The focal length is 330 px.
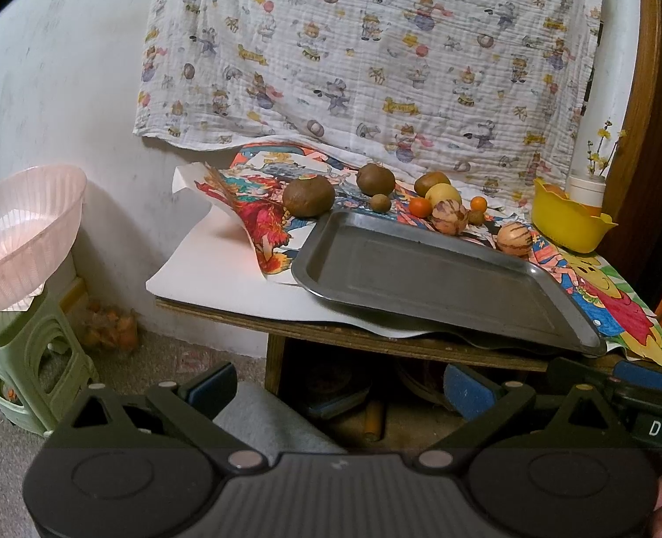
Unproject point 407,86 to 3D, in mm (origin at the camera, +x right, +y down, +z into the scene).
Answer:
(145, -354, 543)

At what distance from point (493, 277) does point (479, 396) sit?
0.280 metres

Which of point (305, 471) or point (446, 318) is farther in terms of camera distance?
point (446, 318)

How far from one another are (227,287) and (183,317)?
2.580ft

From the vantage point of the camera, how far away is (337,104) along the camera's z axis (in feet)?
1.880

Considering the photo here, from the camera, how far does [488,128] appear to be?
569 millimetres

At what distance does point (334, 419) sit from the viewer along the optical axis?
48.0 cm

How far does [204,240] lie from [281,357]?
137 millimetres

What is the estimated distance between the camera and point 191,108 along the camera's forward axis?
58.0 centimetres

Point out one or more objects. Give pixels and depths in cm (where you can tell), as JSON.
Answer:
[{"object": "yellow bowl", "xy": [568, 228], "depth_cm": 50.4}, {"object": "pink basket", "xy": [27, 236]}, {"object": "green stool", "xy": [27, 363]}, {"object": "bare grey metal tray", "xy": [425, 280], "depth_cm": 30.6}]

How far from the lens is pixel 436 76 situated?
52.9 centimetres

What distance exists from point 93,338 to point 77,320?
88 millimetres

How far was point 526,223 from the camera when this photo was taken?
2.027ft

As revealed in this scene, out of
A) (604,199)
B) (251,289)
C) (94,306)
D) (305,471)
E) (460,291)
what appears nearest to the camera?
(305,471)

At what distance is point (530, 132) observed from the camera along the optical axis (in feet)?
1.827

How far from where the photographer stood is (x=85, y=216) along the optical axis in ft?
2.447

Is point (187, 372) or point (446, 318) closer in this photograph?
point (446, 318)

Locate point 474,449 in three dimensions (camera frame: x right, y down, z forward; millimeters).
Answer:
(31, 39, 57)
